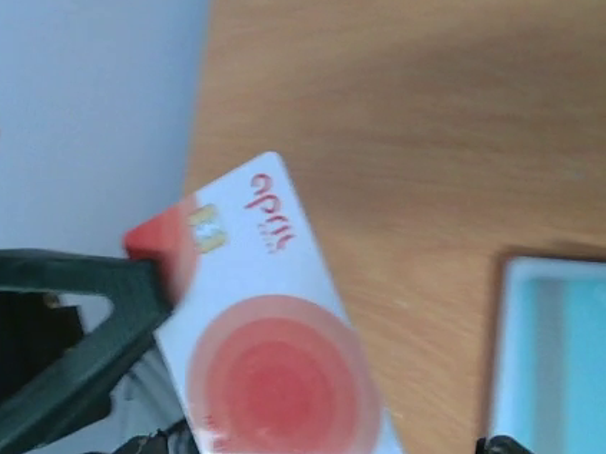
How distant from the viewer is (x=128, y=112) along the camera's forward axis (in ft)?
2.135

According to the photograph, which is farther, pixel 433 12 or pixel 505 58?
pixel 433 12

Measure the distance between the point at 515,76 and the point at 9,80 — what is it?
519 mm

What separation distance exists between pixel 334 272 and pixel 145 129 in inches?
15.25

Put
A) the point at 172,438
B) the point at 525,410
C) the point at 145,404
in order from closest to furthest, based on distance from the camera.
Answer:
the point at 525,410 < the point at 172,438 < the point at 145,404

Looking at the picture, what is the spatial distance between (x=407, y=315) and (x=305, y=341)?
0.177m

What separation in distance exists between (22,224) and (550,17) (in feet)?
1.819

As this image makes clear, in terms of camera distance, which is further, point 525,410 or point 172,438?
point 172,438

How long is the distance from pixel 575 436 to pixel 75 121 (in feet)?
1.906

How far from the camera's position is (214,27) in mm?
590

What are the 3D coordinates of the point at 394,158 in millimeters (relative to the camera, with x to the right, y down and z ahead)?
(53, -39, 327)

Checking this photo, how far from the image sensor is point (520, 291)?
0.740 feet

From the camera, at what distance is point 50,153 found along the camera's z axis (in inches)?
24.26

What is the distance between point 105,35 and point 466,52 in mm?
466

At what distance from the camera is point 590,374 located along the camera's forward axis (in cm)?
19.9

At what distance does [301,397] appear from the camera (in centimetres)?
13.6

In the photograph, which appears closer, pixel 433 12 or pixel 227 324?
pixel 227 324

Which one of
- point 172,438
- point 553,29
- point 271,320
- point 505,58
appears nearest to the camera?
point 271,320

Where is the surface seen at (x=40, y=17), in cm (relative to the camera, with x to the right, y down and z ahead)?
(-26.8, -21.3, 59.6)

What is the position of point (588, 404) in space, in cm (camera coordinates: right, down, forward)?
(10.4, 6.5, 19.8)

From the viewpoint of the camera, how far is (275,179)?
138 mm

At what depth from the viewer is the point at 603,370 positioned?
0.195 meters

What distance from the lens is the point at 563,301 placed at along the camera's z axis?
210 mm
